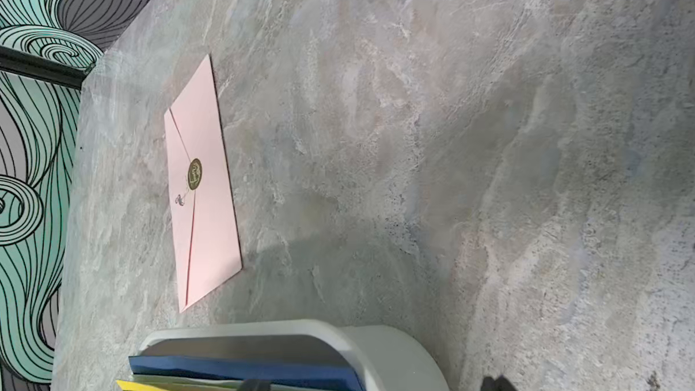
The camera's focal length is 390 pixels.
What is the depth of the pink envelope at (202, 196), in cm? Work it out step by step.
True size ~ 21.5 cm
Opposite edges: (193, 74), (210, 290)
Apparent size = sqrt((210 - 193)**2 + (290 - 74)**2) = 217 px
Depth = focal length * true size / apparent size = 390 * 21.5 / 217 = 38.6 cm
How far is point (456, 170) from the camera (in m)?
0.201
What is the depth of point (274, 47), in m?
0.319
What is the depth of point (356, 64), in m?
0.257
